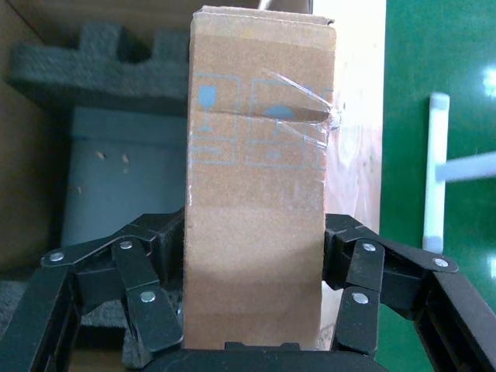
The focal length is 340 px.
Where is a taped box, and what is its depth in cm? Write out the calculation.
Position in the image: (261, 52)
Opposite edges: (188, 176), (323, 181)
Size in the image = sqrt((323 - 188)^2 + (181 - 176)^2) = 135 px
True size: about 4.9 cm
Depth = focal length * true size / size in the image = 340 * 4.9 / 135 = 12.3 cm
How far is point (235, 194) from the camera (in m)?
0.12
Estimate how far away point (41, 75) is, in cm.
35.1
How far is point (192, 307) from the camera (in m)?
0.12
